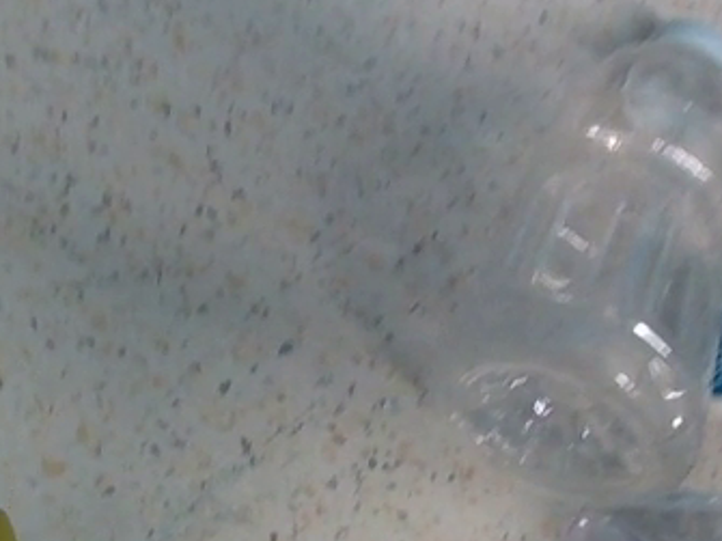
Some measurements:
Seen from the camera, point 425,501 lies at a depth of 22 cm.
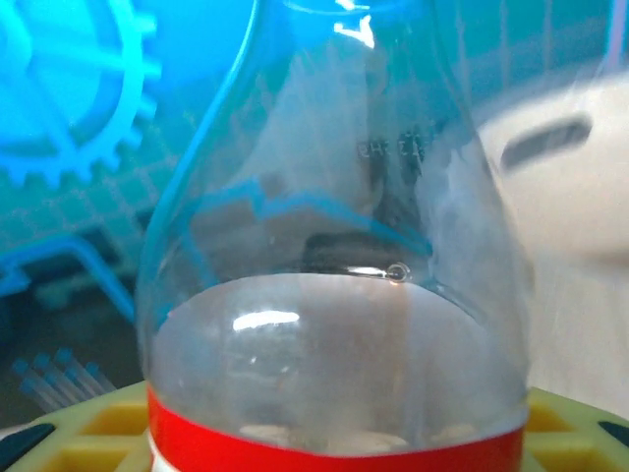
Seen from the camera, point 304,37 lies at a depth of 34 cm.
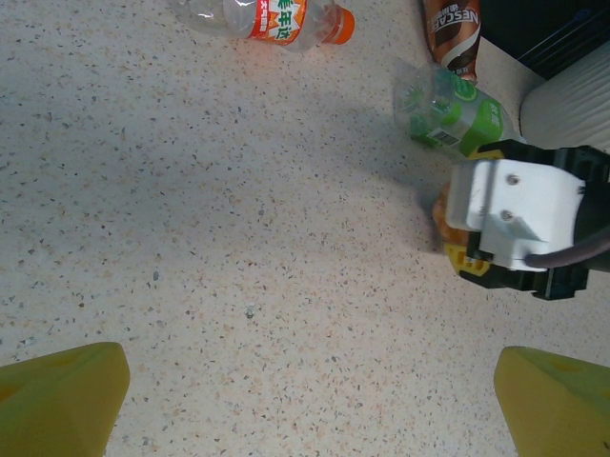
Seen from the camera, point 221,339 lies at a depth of 23 cm.
